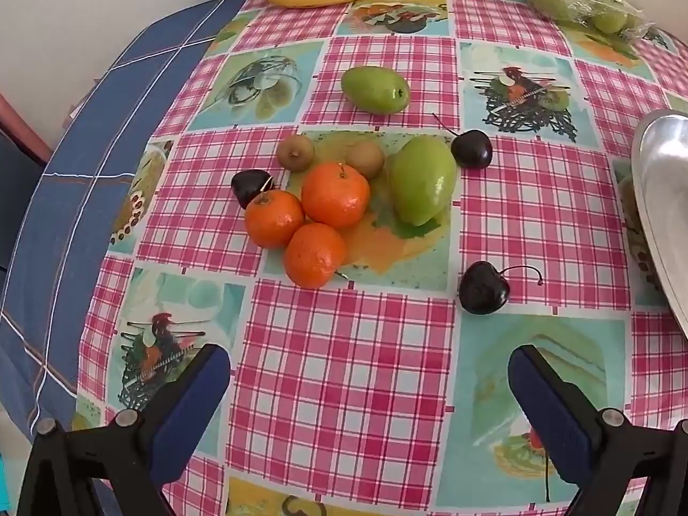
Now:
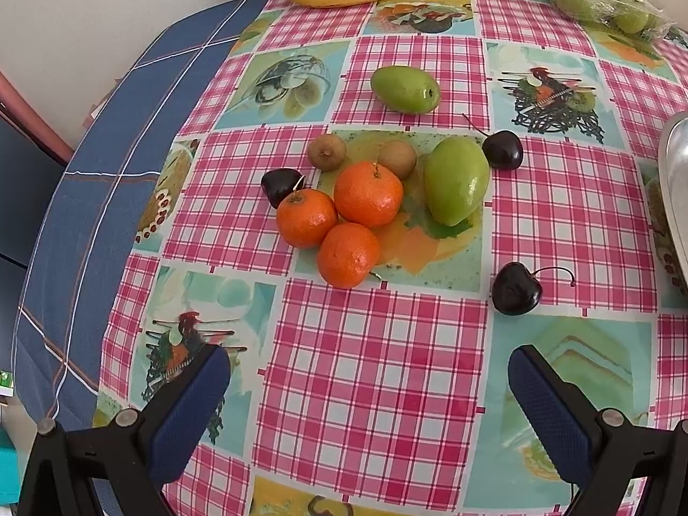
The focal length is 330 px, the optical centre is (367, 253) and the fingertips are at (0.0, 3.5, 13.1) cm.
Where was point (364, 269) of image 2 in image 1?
[329, 270]
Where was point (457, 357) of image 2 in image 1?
[425, 357]
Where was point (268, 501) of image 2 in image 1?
[243, 501]
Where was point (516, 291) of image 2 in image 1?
[482, 290]
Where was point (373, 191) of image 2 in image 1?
[339, 192]
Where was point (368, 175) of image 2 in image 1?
[334, 175]
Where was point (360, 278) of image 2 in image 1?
[325, 278]
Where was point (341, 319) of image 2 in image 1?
[309, 319]
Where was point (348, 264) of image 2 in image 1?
[313, 265]
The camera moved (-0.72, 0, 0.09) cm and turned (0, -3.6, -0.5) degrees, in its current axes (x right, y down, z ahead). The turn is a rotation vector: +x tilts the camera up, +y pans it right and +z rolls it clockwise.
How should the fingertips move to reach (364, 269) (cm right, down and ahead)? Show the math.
In image 1: (329, 270)
Lens distortion: small
With the camera's turn undone = (329, 270) rotated by (0, 3.6, 0.5) degrees = (350, 270)
Disparity in x = 350 - 364 = -14 px
Pixels from centre = 350 - 367 = -17 px
Depth = (focal length * move right - pixels from centre * move ahead) / disparity = (330 * (-0.72) - (-17) * 0.09) / (-14) = (-237.6 - (-1.53)) / (-14) = -236.07 / (-14) = 16.9 cm
Right of the camera = (x - centre x) * depth / focal length = (364 - 367) * 16.9 / 330 = -0.2 cm
Down from the camera = (y - centre y) * depth / focal length = (269 - 253) * 16.9 / 330 = 0.8 cm
From the fingertips = (right, down, depth) - fingertips = (-0.2, 0.8, 16.9) - (0.0, 3.5, 13.1) = (-0.2, -2.7, 3.8) cm
Would closing now pinch that exact spot? no
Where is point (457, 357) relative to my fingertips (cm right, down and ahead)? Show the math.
In image 1: (425, 357)
Lens distortion: too large to triangulate
Depth by eye ≈ 17.1 cm
Right of the camera ≈ 5.0 cm
Down from the camera ≈ 5.8 cm
From the fingertips = (right, down, depth) - fingertips = (5.0, 5.8, 17.1) - (0.0, 3.5, 13.1) = (5.0, 2.3, 4.0) cm
Would closing now pinch that exact spot? no
